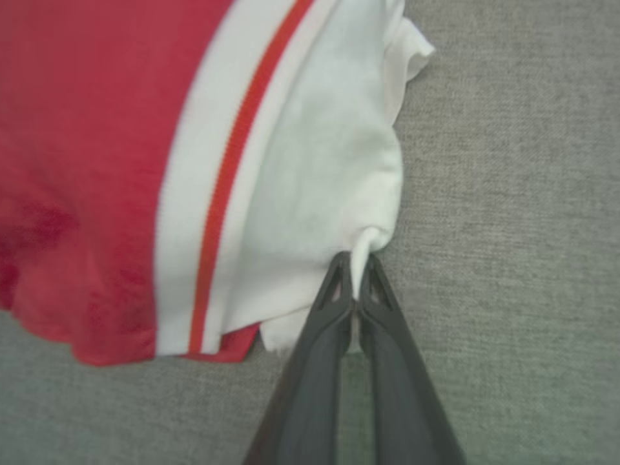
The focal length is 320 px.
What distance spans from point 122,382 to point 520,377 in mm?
121

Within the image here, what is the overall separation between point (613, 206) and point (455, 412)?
0.075 meters

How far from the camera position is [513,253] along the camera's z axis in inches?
3.36

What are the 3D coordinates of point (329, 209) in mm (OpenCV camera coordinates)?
(6, -6, 90)

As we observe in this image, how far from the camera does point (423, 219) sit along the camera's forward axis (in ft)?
0.307

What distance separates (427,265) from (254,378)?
2.43 inches

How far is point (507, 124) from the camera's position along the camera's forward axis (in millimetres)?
94

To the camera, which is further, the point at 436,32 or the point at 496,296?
the point at 436,32

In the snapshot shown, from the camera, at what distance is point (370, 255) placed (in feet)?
0.294

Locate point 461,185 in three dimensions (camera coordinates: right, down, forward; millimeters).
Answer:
(47, -14, 93)

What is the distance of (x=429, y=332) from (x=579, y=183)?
6.3 cm

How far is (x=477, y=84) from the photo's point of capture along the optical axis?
100 millimetres

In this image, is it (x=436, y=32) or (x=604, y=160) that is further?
(x=436, y=32)

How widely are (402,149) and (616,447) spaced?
0.333 feet

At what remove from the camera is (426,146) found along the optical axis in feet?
0.323

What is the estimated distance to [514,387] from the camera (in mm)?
79

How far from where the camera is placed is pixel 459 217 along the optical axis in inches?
3.59

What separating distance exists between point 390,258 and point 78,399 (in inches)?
4.46

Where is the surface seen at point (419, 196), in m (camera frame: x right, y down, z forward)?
(0.034, -0.011, 0.095)

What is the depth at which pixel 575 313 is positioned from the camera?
7.9cm

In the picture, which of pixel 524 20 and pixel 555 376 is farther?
pixel 524 20
